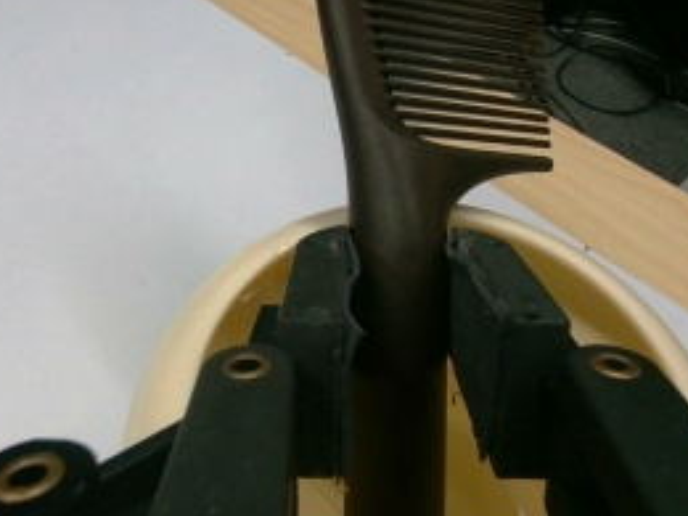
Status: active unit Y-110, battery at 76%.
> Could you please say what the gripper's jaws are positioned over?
They are over a round, cream-coloured container.
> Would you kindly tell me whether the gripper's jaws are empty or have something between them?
The jaws have something between them.
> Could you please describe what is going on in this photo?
A dark gripper has a dark brown comb between its jaws, with the comb's teeth towards the top of the view. Below is a round, cream-coloured container on a white surface. A light wood strip runs behind it, and some dark cables lie on a grey floor in the top right corner.
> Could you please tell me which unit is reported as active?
The active unit is Y-110.
> Quick one: depth of the point at (437, 387) in metres? Roughly is fine.
0.10 m
